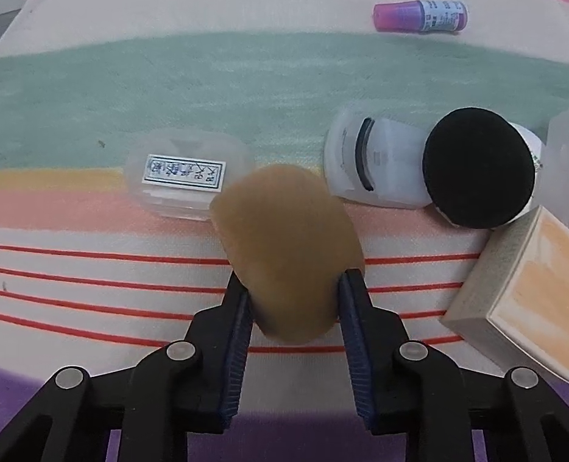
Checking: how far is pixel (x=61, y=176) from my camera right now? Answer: 0.166 metres
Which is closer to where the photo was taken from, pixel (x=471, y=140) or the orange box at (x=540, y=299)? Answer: the orange box at (x=540, y=299)
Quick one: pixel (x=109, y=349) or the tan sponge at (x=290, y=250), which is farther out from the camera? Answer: pixel (x=109, y=349)
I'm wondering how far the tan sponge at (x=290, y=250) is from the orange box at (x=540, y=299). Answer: 0.089 metres
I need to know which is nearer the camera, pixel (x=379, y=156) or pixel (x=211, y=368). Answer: pixel (x=211, y=368)
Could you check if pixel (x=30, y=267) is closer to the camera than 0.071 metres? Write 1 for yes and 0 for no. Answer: 0
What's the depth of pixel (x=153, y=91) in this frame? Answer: 0.178 metres
